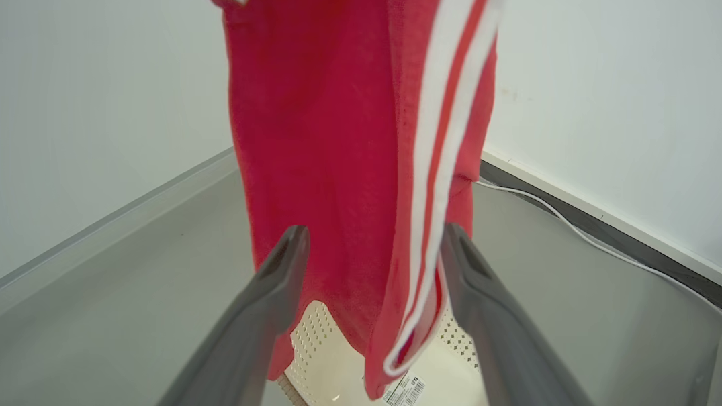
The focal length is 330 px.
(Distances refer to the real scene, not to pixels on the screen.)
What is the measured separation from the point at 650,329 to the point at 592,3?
48.5cm

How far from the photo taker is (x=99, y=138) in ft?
1.49

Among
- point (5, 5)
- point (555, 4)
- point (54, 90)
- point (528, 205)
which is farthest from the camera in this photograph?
point (528, 205)

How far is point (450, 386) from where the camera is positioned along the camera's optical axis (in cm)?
40.5

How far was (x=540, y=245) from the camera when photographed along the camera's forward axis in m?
0.61

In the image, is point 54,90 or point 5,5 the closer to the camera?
point 5,5

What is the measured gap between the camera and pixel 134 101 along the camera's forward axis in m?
0.45

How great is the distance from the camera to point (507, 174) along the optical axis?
2.181 feet

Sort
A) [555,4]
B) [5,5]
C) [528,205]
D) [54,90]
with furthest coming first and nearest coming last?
[528,205] → [555,4] → [54,90] → [5,5]

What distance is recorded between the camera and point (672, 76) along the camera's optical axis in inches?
15.98

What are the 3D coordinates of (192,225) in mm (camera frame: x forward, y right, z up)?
(574, -289, -39)

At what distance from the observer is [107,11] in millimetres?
391

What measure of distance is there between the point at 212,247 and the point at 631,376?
0.66 meters

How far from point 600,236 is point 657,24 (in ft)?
1.10

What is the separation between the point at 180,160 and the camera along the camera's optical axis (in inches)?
21.00

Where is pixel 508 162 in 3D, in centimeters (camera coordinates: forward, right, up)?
(64.8, 28.8, 7.8)

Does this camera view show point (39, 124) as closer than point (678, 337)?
Yes

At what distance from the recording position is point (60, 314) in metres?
0.46

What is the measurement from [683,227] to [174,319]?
744 mm

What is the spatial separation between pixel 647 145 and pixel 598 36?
0.549 ft

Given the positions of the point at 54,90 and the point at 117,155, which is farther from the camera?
the point at 117,155

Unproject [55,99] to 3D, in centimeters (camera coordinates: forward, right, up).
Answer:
(40.6, -38.2, 13.0)

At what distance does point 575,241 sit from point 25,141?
850mm
